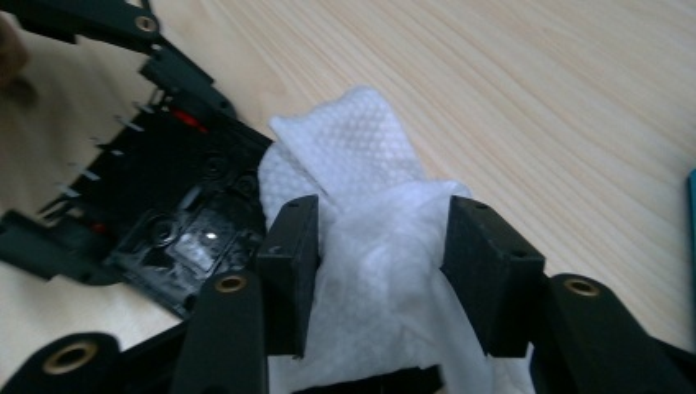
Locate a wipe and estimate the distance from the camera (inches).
[370, 238], 3.8 inches
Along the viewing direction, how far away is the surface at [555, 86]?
7.9 inches
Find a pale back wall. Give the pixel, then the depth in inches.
I can't spot any pale back wall.
